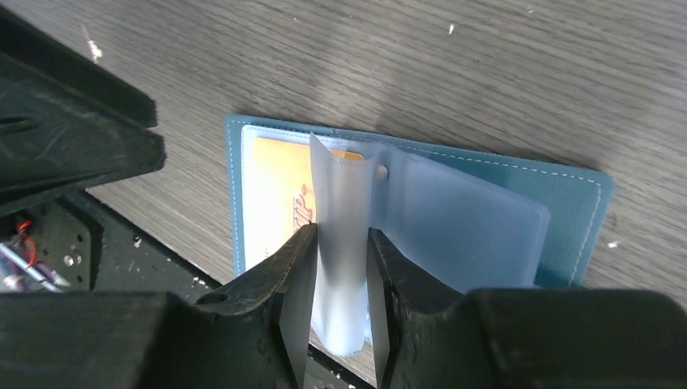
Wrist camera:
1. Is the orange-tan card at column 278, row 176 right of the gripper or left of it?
left
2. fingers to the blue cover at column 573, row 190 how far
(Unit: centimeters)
about 8.9 centimeters
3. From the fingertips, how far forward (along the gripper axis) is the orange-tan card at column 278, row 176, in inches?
about 1.2 inches
